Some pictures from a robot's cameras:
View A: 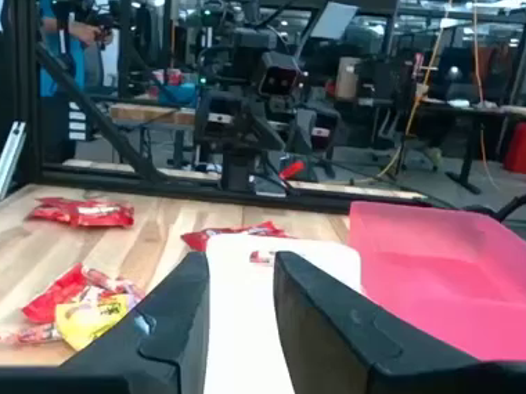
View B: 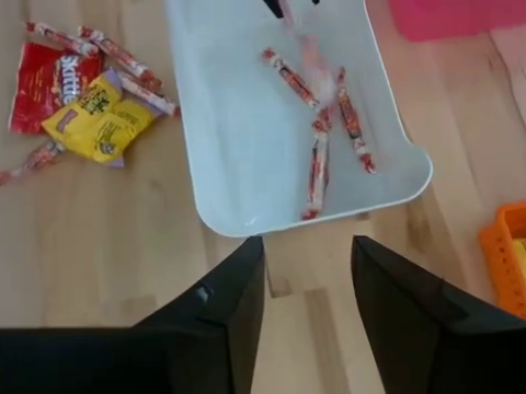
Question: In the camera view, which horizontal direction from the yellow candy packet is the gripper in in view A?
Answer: right

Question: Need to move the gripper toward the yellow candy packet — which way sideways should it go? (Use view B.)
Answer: left

